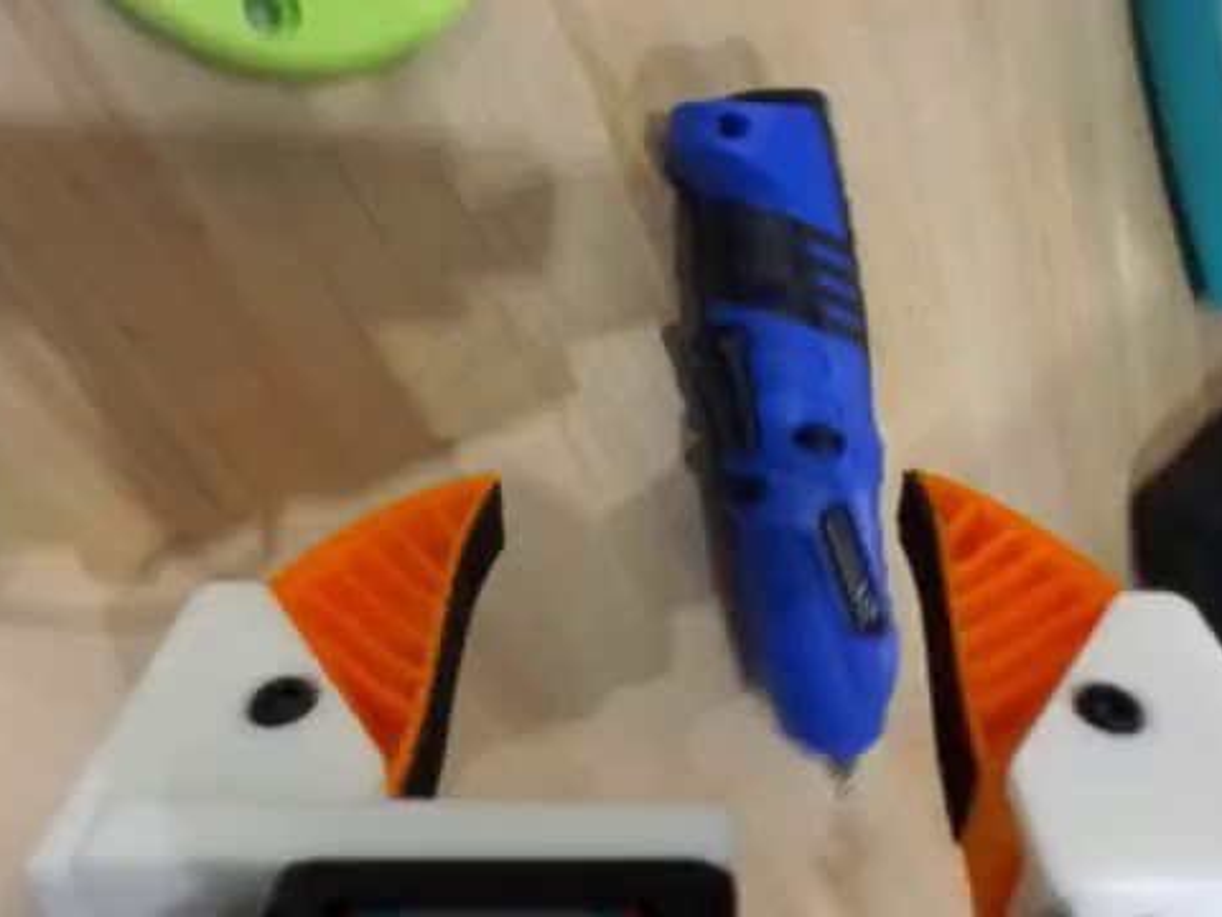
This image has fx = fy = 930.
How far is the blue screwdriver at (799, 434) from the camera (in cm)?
25.8
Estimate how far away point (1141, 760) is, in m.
0.11
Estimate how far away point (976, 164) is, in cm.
30.7
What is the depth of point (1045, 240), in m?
0.34
